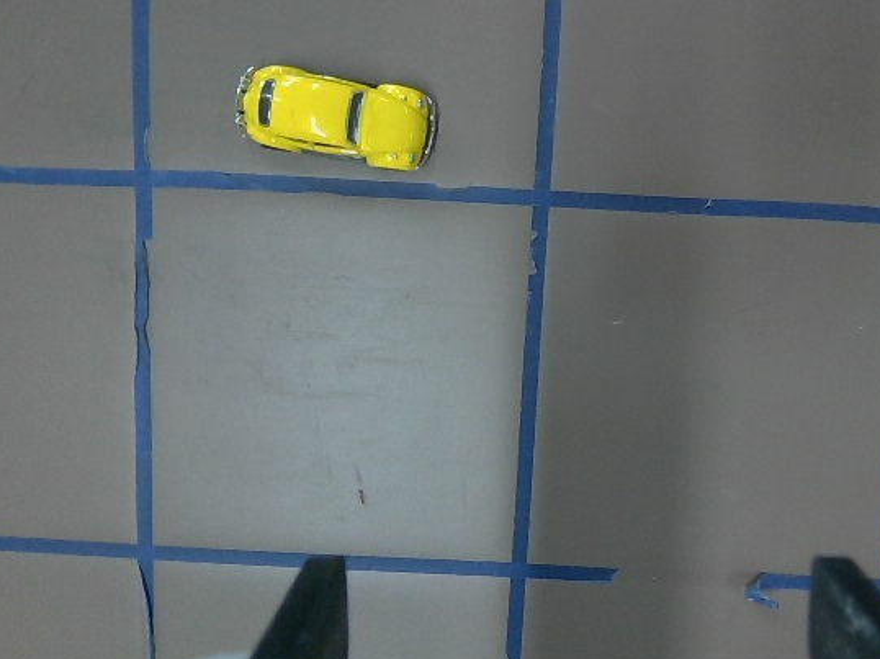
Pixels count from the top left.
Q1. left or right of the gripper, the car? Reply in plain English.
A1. Easy: left.

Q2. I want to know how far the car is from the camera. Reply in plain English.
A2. Around 417 mm.

